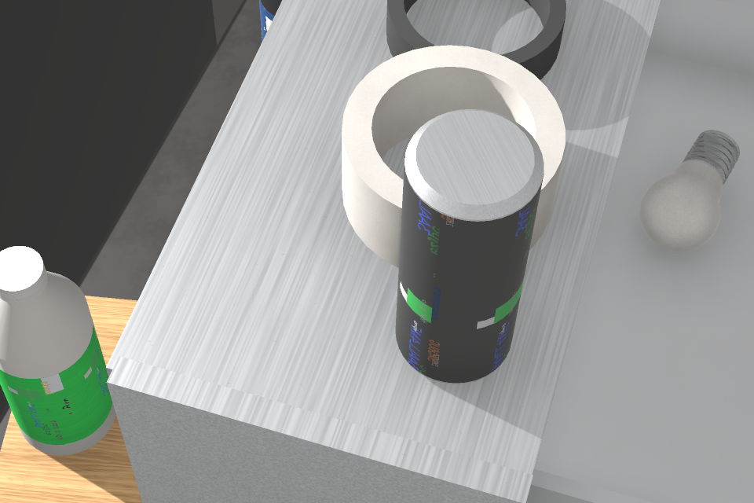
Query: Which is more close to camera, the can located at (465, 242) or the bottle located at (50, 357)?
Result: can
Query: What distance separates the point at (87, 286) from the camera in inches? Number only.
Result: 38.1
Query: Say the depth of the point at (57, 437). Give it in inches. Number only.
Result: 34.4
